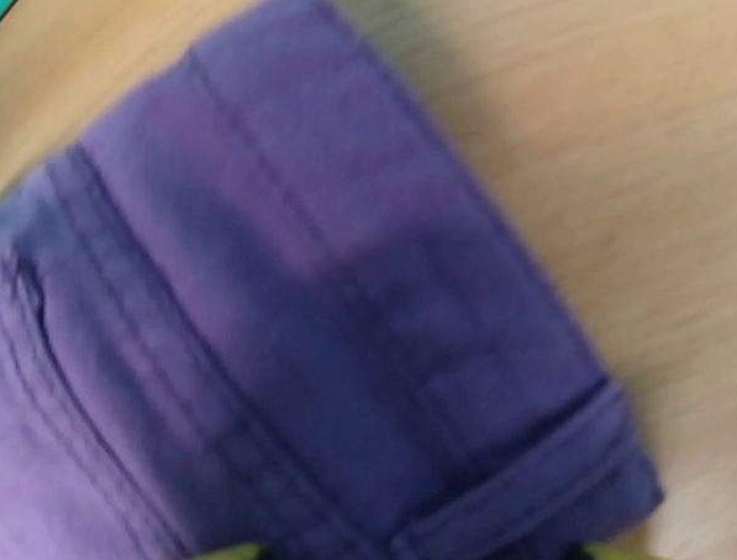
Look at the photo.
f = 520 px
[request] Guess how far the spot at <85, 213> is from the lens. (Unit: cm) Number only.
[reply] 10.0
[request] How far back from the lens is the spot at <289, 385>? (Unit: cm) Number only.
[reply] 9.0
[request] How far does the spot at <315, 364> lie from the point of view of this shot? (Unit: cm) Number only.
[reply] 9.1
[request] At what distance from the camera does the spot at <238, 371> appear? (Unit: cm) Number only.
[reply] 9.1
